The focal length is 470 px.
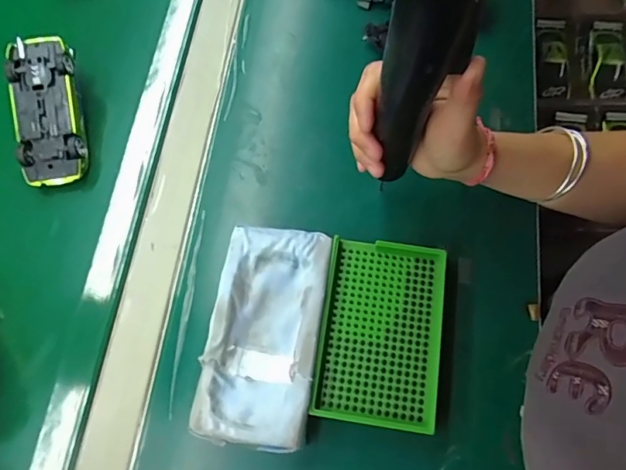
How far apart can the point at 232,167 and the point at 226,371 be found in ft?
0.596

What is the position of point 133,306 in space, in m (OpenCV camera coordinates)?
(-0.147, 0.059, 0.386)

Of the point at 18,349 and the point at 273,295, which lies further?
the point at 18,349

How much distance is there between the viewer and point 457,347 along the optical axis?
37.1cm

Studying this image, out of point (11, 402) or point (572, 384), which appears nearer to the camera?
point (572, 384)

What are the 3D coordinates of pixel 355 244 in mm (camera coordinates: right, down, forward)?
(36, 8, 384)

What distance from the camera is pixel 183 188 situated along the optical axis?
420 millimetres

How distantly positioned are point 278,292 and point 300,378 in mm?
69

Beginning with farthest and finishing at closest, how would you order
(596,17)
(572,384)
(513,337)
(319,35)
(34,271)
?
(596,17), (319,35), (34,271), (513,337), (572,384)

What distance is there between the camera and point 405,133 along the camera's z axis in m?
0.312

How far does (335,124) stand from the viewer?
440 millimetres

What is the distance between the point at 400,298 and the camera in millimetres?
372

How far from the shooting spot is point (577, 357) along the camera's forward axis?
27.6 centimetres

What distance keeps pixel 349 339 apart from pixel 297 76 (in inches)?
10.23

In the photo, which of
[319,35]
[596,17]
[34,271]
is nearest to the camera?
[34,271]

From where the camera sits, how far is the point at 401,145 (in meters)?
0.323

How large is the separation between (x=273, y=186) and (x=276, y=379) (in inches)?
6.62

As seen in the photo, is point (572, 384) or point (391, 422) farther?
point (391, 422)

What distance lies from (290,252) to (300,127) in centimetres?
13.6

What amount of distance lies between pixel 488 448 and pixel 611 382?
12.1cm

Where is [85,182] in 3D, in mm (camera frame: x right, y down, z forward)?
(-213, -49, 441)

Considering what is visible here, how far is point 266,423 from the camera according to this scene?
1.080 feet

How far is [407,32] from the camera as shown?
9.04 inches
